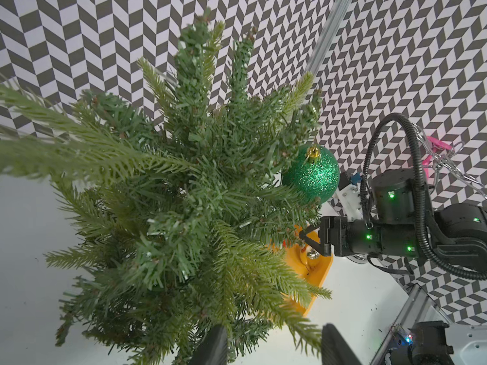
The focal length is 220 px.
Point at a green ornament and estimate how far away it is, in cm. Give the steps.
Location: (311, 175)
Edges: (302, 192), (328, 150)
Span in the image = sqrt((328 - 302)**2 + (192 - 150)**2) = 49 px
True span ~ 4.5 cm
Distance = focal length * true span / span in the image = 220 * 4.5 / 49 = 20.2 cm
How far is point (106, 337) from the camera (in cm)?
17.5
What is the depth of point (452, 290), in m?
0.65
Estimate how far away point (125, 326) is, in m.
0.18
